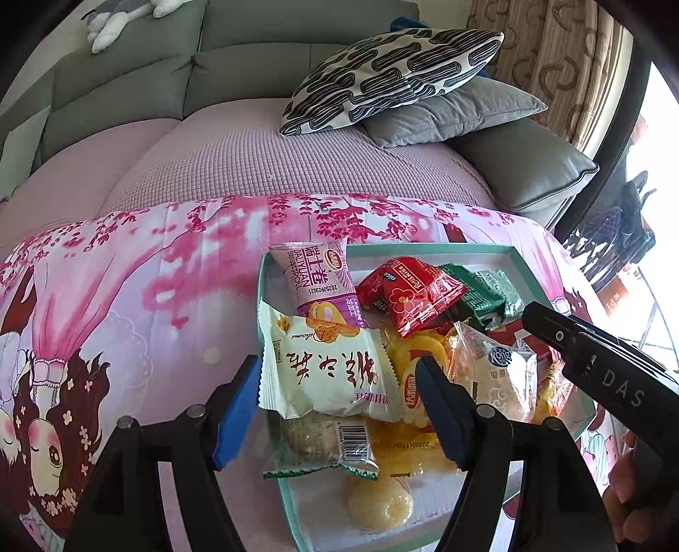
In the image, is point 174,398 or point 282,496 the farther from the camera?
point 174,398

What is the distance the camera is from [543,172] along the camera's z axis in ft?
1.156

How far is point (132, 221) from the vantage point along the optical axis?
0.240 m

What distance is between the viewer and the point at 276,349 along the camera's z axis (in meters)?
0.141

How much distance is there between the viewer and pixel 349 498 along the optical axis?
5.00 inches

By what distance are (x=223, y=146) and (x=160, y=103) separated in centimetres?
56.2

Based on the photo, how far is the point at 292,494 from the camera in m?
0.126

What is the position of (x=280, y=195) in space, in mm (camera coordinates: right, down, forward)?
(-73, -121, 304)

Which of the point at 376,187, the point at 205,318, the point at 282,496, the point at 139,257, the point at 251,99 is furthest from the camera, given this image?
the point at 251,99

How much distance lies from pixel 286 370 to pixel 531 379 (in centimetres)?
14.9

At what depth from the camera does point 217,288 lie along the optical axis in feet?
0.690

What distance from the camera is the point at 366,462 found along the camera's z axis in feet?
0.396

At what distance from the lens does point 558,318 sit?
0.348ft

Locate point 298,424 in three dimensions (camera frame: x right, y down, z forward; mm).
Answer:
(-21, 69, 123)

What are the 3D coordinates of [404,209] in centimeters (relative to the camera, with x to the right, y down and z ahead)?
(8.3, -10.3, 30.7)

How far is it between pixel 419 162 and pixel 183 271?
1.305 ft

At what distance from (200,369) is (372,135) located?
439mm

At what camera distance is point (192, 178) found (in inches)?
12.21

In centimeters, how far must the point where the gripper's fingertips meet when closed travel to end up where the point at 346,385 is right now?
1.4

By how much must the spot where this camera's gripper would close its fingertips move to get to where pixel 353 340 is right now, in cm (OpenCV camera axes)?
(0.9, -0.7, 1.7)

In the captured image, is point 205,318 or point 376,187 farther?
point 376,187

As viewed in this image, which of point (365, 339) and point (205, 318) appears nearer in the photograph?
point (365, 339)

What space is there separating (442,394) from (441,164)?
45.0cm

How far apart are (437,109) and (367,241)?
0.337m

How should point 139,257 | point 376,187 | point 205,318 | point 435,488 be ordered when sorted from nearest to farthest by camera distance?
point 435,488 < point 205,318 < point 139,257 < point 376,187

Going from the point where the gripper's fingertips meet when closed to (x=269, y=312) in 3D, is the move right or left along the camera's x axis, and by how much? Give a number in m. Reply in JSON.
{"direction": "left", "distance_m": 0.043}

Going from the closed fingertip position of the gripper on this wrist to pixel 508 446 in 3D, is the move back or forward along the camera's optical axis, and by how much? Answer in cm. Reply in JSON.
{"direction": "back", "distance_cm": 7.7}
